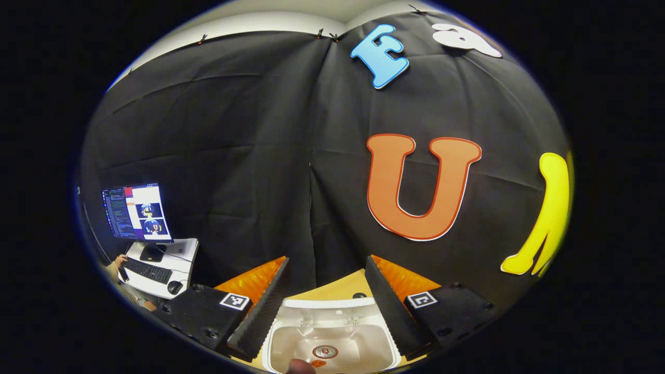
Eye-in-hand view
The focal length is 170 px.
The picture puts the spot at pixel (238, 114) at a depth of 526 mm.
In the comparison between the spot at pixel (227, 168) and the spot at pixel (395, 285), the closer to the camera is the spot at pixel (395, 285).
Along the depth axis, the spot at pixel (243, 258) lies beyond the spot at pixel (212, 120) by 260 mm.
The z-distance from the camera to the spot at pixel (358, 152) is 506 mm.
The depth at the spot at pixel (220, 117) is 503 mm.
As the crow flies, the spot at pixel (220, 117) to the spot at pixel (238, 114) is 81 mm.
